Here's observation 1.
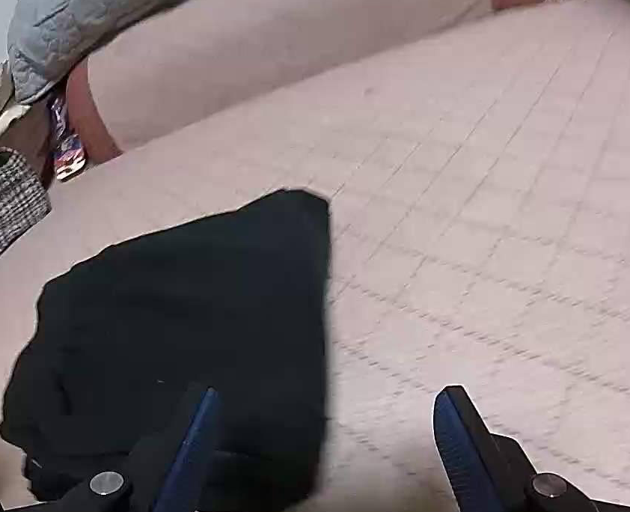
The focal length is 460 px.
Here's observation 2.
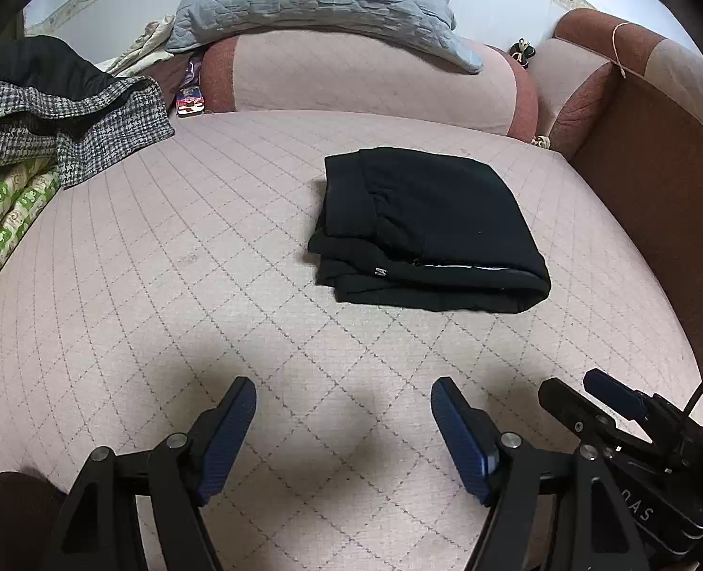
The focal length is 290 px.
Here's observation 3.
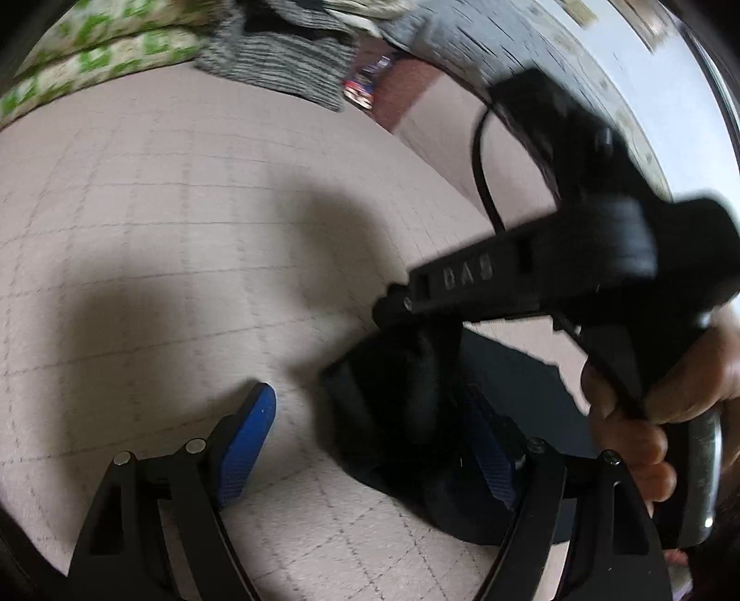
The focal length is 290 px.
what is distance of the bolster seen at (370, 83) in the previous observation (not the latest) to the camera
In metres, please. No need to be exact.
~0.49 m.
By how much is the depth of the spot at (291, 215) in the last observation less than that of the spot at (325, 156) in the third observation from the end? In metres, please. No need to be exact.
0.18 m.
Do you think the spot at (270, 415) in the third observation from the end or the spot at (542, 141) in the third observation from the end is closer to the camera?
The spot at (270, 415) in the third observation from the end.
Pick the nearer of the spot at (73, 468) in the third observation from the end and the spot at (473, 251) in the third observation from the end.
The spot at (73, 468) in the third observation from the end.
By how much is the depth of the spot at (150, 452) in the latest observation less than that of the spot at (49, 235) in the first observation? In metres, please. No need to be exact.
0.46 m.
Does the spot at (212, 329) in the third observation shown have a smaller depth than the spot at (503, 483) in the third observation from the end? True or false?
False.
